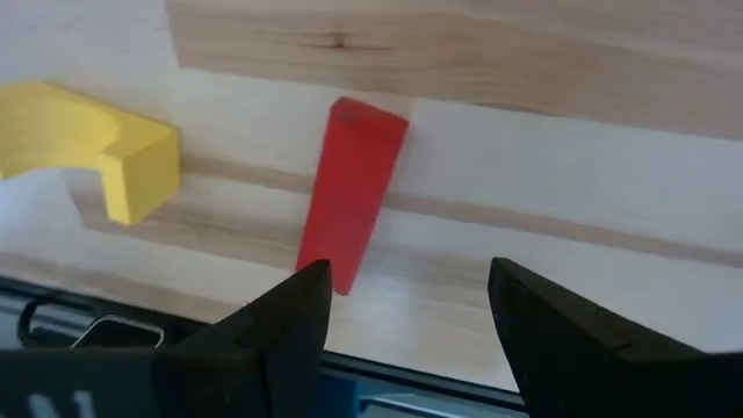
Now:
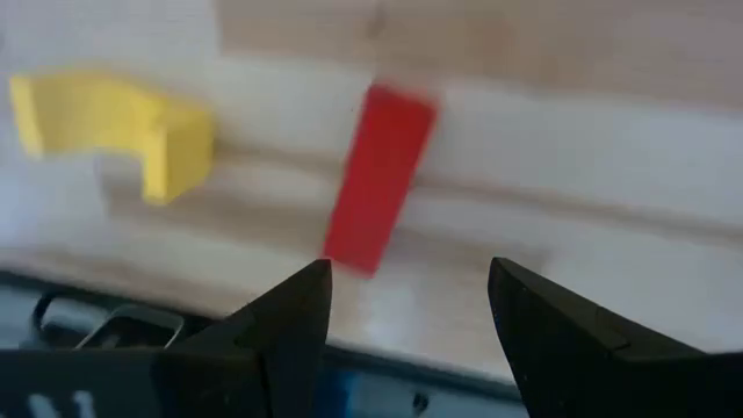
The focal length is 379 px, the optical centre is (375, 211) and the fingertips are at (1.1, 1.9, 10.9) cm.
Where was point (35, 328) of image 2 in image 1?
[23, 333]
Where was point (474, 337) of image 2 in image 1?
[465, 346]
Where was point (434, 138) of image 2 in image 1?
[404, 155]
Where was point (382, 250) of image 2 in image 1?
[358, 265]
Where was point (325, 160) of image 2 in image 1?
[293, 179]
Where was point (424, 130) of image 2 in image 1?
[396, 145]
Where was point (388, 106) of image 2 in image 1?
[356, 122]
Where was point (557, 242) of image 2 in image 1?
[540, 259]
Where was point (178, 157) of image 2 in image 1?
[140, 180]
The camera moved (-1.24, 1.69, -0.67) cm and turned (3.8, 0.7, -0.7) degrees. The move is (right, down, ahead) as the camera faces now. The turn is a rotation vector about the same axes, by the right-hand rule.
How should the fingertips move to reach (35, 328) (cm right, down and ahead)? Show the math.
In image 1: (23, 333)
Lens distortion: small
Without the rotation = (23, 333) rotated by (-3.8, -0.7, 0.7) degrees = (4, 358)
Shift in x = 4 - 35 = -31 px
Pixels from centre = 4 - 375 = -371 px
Depth = (focal length × move right - pixels from centre × move ahead) / shift = (379 × (-1.24) - (-371) × (-0.67)) / (-31) = (-469.96 - 248.57) / (-31) = -718.53 / (-31) = 23.2 cm
Right of the camera ≈ -21.2 cm
Down from the camera ≈ 7.2 cm
Offset = (right, down, depth) - fingertips = (-21.2, 7.2, 23.2) - (1.1, 1.9, 10.9) = (-22.3, 5.3, 12.3) cm
Between the fingers? no
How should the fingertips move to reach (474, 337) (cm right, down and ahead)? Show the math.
In image 1: (465, 346)
Lens distortion: small
Without the rotation = (465, 346) rotated by (-3.8, -0.7, 0.7) degrees = (461, 376)
Shift in y = 376 - 337 = 39 px
Pixels from centre = 376 - 211 = 165 px
Depth = (focal length × move down - pixels from centre × move ahead) / shift = (379 × 1.69 - 165 × (-0.67)) / 39 = (640.51 - (-110.55)) / 39 = 751.06 / 39 = 19.3 cm
Right of the camera = (x - centre x) × depth / focal length = (474 - 375) × 19.3 / 379 = 5.0 cm
Down from the camera = (y - centre y) × depth / focal length = (337 - 211) × 19.3 / 379 = 6.4 cm
Offset = (right, down, depth) - fingertips = (5.0, 6.4, 19.3) - (1.1, 1.9, 10.9) = (3.9, 4.5, 8.4) cm
Between the fingers? no
